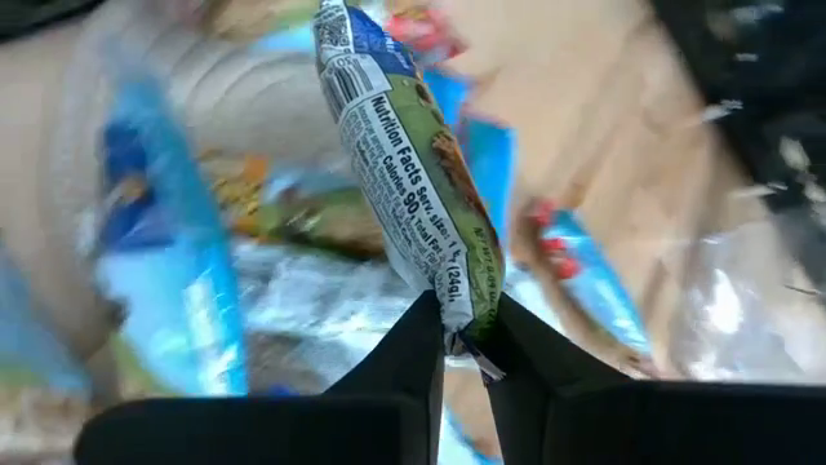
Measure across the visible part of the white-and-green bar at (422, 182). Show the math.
Actual size ~ 2.6 cm
Edges: (370, 205), (464, 164)
Size in pixels = sqrt((464 - 370)**2 + (205 - 164)**2) = 103 px
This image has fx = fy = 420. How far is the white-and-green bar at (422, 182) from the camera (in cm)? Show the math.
Distance = focal length * actual size / size in pixels = 420 * 2.6 / 103 = 10.6 cm
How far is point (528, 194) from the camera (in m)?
0.26
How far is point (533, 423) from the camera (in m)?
0.07
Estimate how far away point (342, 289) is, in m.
0.14
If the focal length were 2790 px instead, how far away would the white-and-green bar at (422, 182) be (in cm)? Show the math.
Distance = focal length * actual size / size in pixels = 2790 * 2.6 / 103 = 70.4 cm
